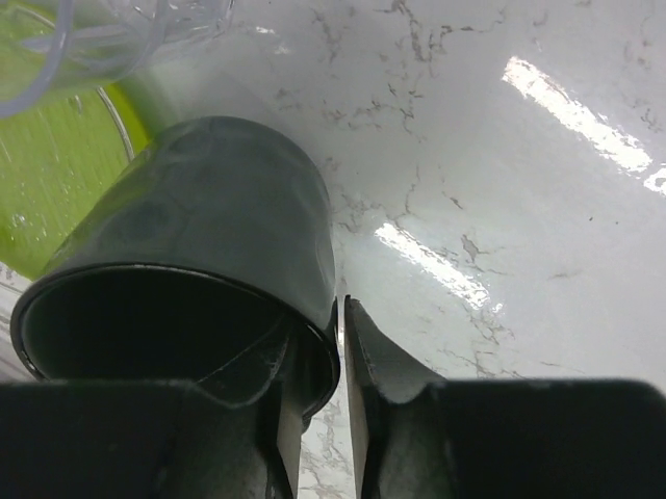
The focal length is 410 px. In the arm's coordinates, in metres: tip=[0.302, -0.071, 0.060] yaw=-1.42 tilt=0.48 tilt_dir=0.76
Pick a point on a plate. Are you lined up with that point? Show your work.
Plate: pixel (52, 177)
Going straight down, the gripper lands at: (356, 248)
Error right in the picture: about -0.159 m
Error up in the picture: about 0.025 m
Picture right, in the arm's axes = (cos(yaw), sin(yaw)) = (cos(-1.42), sin(-1.42)) = (0.150, -0.989)
Picture up, in the arm's axes = (-sin(yaw), cos(yaw)) = (0.989, 0.150)
Move = error right * picture right + error up * picture up = -0.159 * (0.150, -0.989) + 0.025 * (0.989, 0.150) = (0.001, 0.161) m
Target = tip + move = (0.302, -0.071) + (0.001, 0.161) = (0.303, 0.090) m
Length of the move = sqrt(0.001^2 + 0.161^2) = 0.161 m
Lined up (within 0.02 m)? 0.161 >= 0.02, so no
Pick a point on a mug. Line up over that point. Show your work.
Mug: pixel (209, 209)
Going straight down, the gripper lands at: (356, 248)
Error right in the picture: about -0.027 m
Error up in the picture: about 0.044 m
Picture right, in the arm's axes = (cos(yaw), sin(yaw)) = (cos(-1.42), sin(-1.42)) = (0.150, -0.989)
Picture up, in the arm's axes = (-sin(yaw), cos(yaw)) = (0.989, 0.150)
Move = error right * picture right + error up * picture up = -0.027 * (0.150, -0.989) + 0.044 * (0.989, 0.150) = (0.039, 0.033) m
Target = tip + move = (0.302, -0.071) + (0.039, 0.033) = (0.341, -0.038) m
Length of the move = sqrt(0.039^2 + 0.033^2) = 0.051 m
Already lined up (within 0.02 m)? 0.051 >= 0.02, so no
